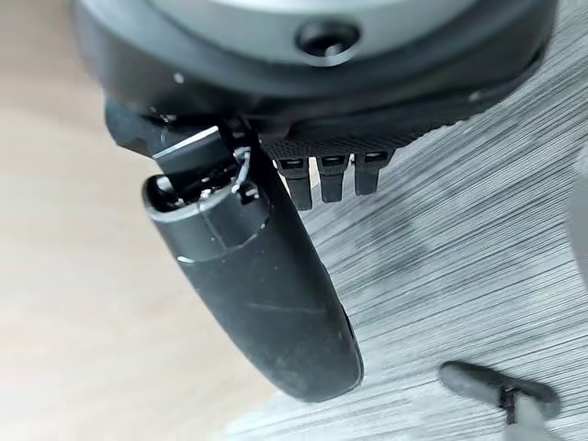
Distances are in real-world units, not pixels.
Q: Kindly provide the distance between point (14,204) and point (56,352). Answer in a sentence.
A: The real-world distance between point (14,204) and point (56,352) is approximately 0.135 metres.
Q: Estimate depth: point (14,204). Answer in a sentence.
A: The z-distance from the camera to point (14,204) is 0.241 metres.
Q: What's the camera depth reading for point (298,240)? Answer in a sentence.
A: Point (298,240) has a depth from the camera of 0.067 metres.
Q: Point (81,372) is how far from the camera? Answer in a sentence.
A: The z-distance from the camera to point (81,372) is 0.253 metres.
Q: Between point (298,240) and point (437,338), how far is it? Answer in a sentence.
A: From point (437,338) to point (298,240) it is 0.588 metres.
